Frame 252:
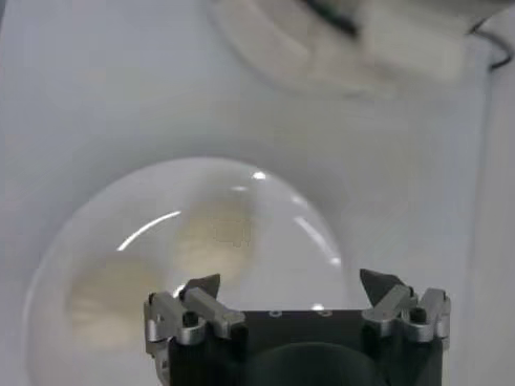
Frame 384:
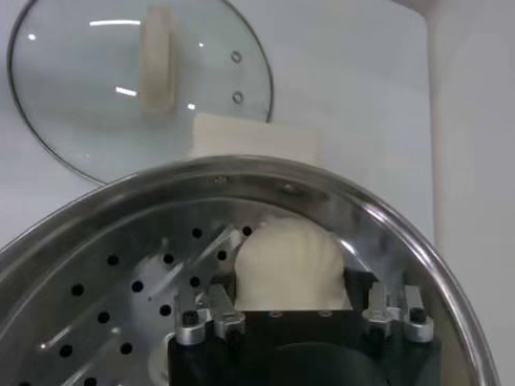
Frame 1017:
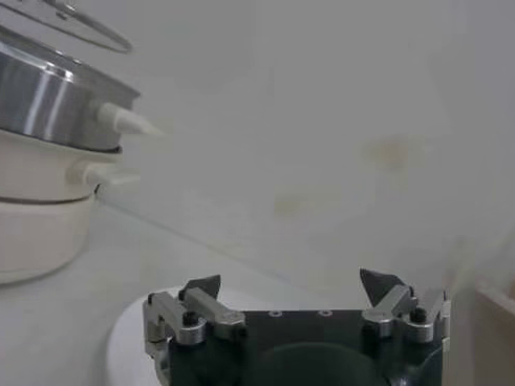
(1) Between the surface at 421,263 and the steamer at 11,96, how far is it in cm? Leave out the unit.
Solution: 71.7
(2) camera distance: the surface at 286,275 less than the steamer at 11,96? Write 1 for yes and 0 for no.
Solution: 0
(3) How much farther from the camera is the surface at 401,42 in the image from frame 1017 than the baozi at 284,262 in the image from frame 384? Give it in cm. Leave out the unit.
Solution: 41.1
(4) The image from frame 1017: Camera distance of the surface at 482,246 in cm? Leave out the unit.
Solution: 69.0
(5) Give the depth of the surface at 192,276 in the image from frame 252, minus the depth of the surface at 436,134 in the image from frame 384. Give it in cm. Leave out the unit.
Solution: -16.5
